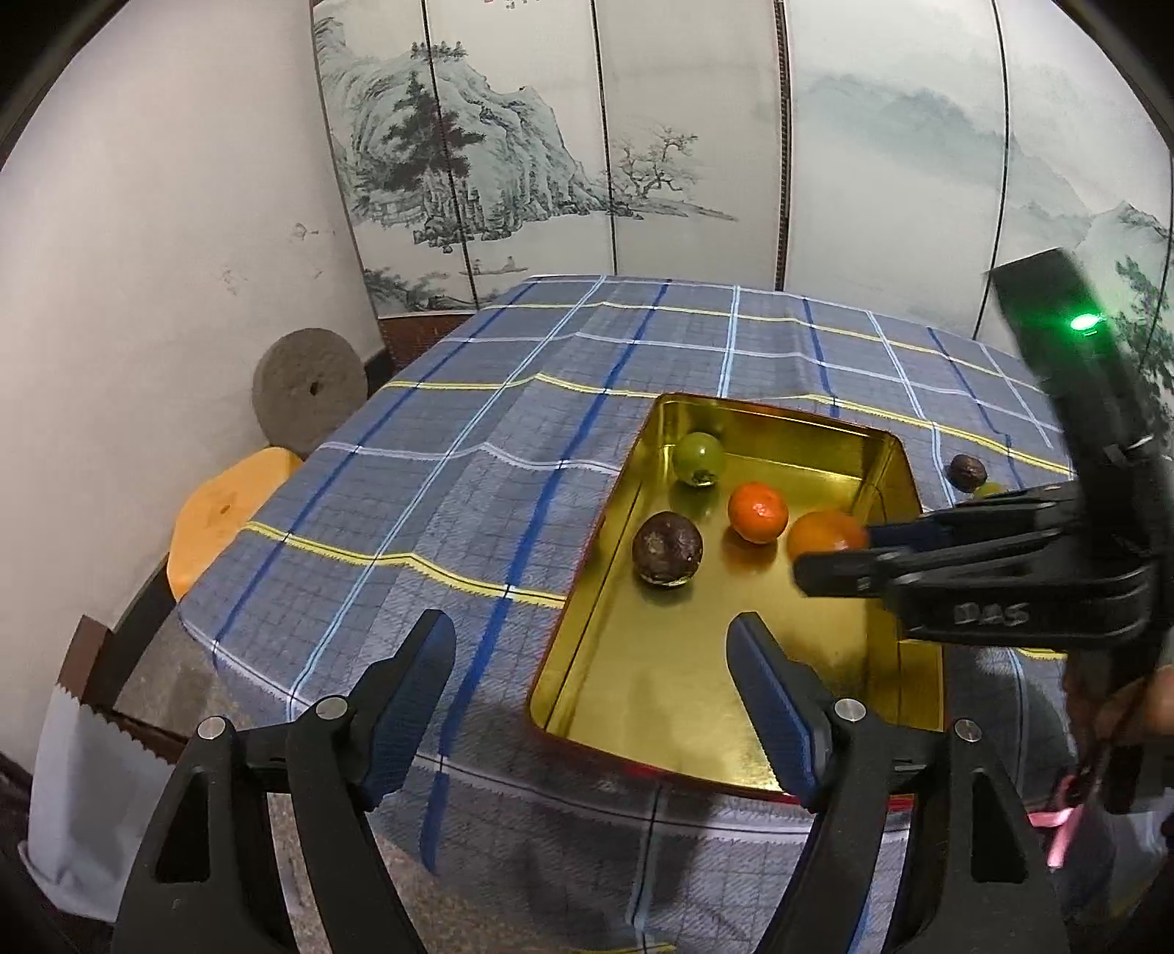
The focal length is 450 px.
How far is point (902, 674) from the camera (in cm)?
18.4
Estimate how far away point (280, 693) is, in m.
0.20
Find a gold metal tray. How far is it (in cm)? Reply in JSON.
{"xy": [633, 680], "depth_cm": 21.2}
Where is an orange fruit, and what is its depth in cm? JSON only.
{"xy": [756, 508], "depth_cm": 24.9}
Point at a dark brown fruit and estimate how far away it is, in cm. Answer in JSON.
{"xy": [666, 548], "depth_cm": 23.8}
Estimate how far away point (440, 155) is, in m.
1.02
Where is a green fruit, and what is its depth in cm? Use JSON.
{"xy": [698, 459], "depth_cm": 28.2}
